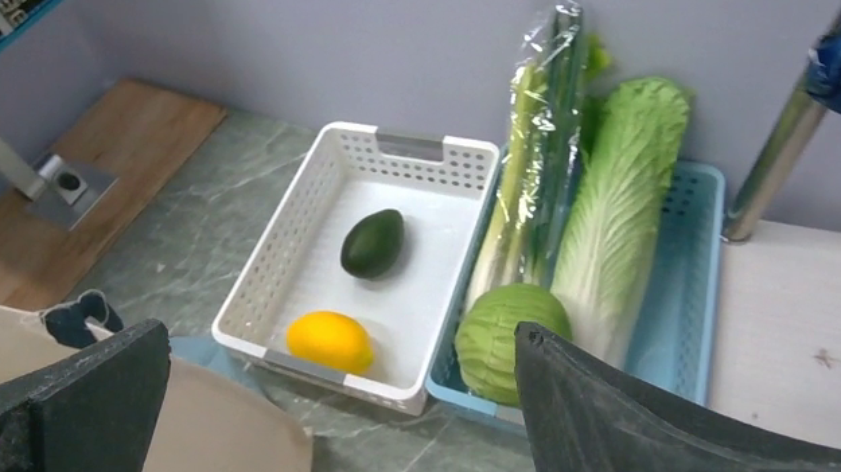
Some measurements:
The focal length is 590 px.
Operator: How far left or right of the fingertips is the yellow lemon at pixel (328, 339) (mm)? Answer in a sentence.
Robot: The lateral move that lines the hand up with the yellow lemon at pixel (328, 339) is 26 millimeters to the left.
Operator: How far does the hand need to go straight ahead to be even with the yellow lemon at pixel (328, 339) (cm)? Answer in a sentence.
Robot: Projected onto the approach axis, the distance from the fingertips to the yellow lemon at pixel (328, 339) comes to 21.2 centimeters.
